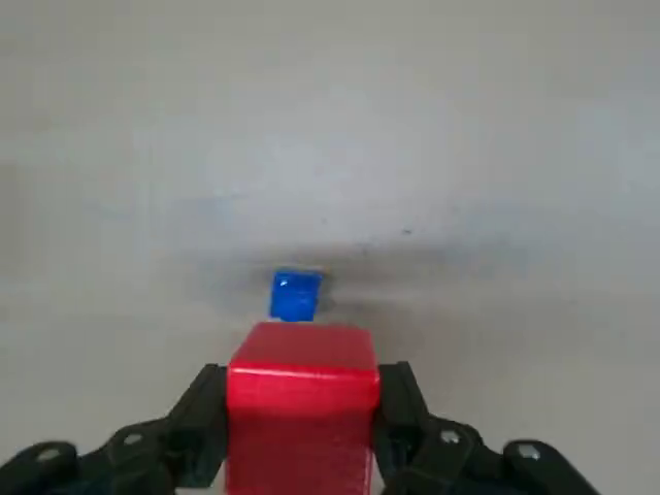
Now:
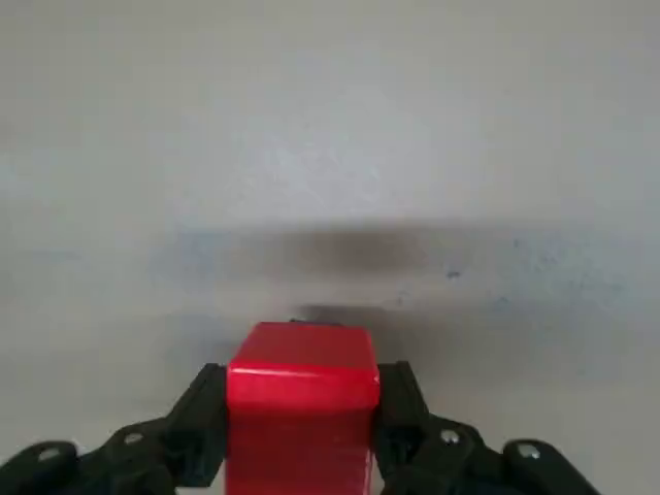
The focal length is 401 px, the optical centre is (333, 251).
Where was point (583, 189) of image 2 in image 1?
[502, 169]
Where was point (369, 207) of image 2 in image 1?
[345, 180]
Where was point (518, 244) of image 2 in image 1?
[455, 210]
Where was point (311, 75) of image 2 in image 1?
[303, 81]
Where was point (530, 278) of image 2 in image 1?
[464, 235]
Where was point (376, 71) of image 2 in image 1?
[352, 79]
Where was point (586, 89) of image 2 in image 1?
[503, 96]
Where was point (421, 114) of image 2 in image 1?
[384, 112]
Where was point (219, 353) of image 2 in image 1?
[228, 291]
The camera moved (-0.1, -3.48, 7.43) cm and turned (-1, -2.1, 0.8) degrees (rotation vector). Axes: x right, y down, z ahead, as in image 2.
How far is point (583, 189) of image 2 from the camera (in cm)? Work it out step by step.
In image 1: (502, 169)
Lens distortion: small
With the camera's turn undone = (502, 169) rotated by (1, 2.1, -0.8) degrees = (519, 158)
Parallax in x = 519 − 583 = -64 px
Pixels from centre = 519 − 333 = 186 px
Depth = (focal length × move right − pixels from centre × move ahead) / parallax = (401 × (-0.1) − 186 × 7.43) / (-64) = (-40.1 − 1381.98) / (-64) = -1422.08 / (-64) = 22.2 cm
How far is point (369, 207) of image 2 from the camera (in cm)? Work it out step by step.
In image 1: (345, 180)
Lens distortion: small
With the camera's turn undone = (345, 180) rotated by (1, 2.1, -0.8) degrees = (359, 172)
Parallax in y = 172 − 207 = -35 px
Pixels from centre = 172 − 251 = -79 px
Depth = (focal length × move down − pixels from centre × move ahead) / parallax = (401 × (-3.48) − (-79) × 7.43) / (-35) = (-1395.48 − (-586.97)) / (-35) = -808.51 / (-35) = 23.1 cm
